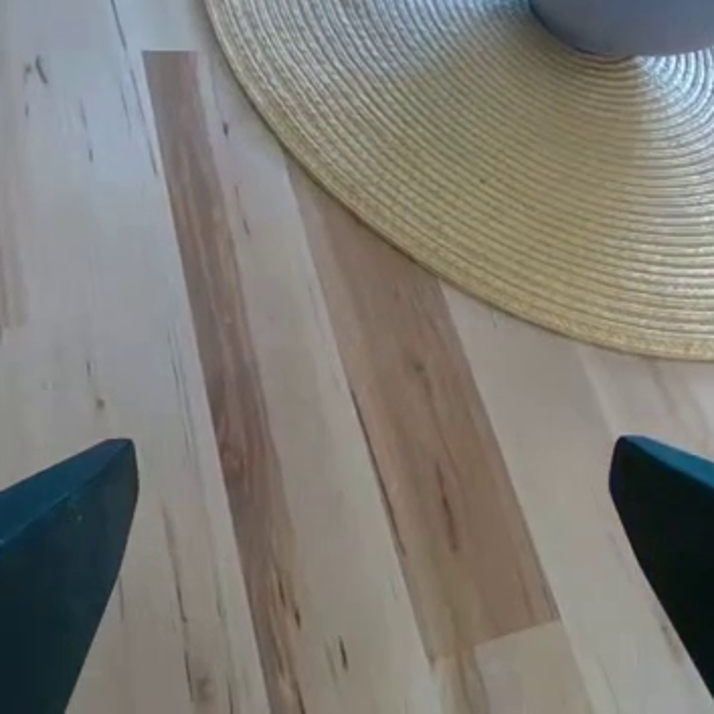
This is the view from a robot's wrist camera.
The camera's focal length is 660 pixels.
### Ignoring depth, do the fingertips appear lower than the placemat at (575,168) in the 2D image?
yes

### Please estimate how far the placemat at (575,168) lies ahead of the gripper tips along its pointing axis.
approx. 18.6 cm

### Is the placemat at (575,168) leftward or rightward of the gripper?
right

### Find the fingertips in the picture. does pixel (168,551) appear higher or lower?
lower

